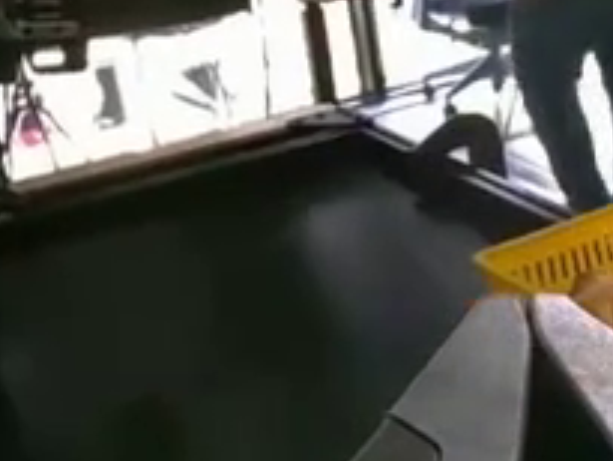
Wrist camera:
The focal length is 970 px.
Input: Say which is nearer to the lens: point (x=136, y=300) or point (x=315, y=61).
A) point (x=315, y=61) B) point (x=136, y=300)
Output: B)
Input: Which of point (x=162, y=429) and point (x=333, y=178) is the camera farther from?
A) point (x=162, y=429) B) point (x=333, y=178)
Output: B)
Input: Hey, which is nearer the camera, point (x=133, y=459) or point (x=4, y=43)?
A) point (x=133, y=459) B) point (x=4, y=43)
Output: A)
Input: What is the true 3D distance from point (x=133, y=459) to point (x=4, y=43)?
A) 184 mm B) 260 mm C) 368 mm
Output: B)
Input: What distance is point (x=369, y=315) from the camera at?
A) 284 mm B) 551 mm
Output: B)
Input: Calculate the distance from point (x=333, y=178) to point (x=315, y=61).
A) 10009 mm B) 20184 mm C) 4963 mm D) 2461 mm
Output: D)
